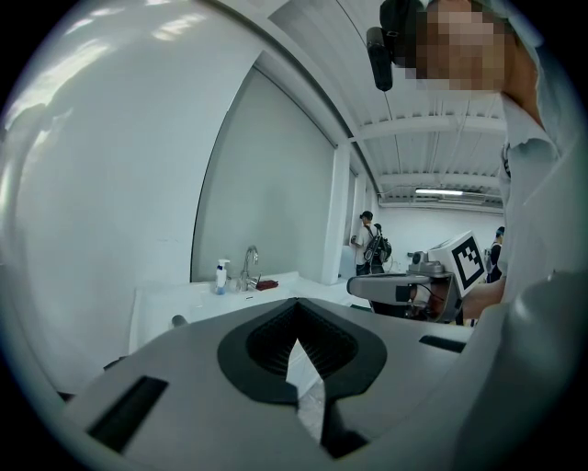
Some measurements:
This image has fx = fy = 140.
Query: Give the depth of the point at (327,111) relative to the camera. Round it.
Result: 1.4m
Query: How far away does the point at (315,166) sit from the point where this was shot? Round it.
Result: 1.7m
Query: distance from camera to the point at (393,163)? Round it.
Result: 2.7m
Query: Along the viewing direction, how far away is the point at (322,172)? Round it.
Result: 1.8m
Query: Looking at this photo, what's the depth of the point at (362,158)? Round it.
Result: 2.7m
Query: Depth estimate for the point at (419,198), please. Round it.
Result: 3.7m
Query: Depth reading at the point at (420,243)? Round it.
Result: 3.7m
